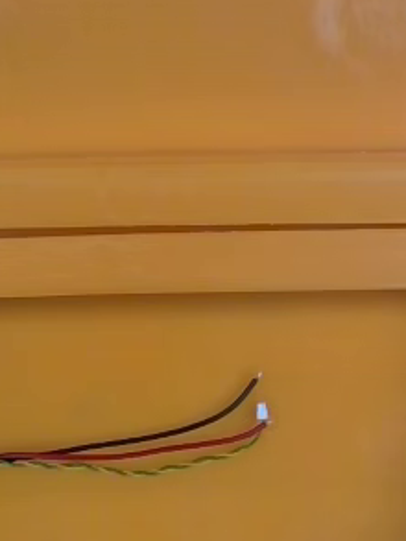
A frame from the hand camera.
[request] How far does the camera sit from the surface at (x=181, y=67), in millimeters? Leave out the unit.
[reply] 244
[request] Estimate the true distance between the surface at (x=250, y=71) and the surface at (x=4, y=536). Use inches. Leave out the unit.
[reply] 7.2
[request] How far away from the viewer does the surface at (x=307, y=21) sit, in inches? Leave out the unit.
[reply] 9.7
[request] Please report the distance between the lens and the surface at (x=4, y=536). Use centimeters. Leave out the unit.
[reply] 25.5
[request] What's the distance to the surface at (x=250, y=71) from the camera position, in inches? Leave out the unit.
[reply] 9.7
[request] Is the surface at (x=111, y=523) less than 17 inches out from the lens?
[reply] Yes
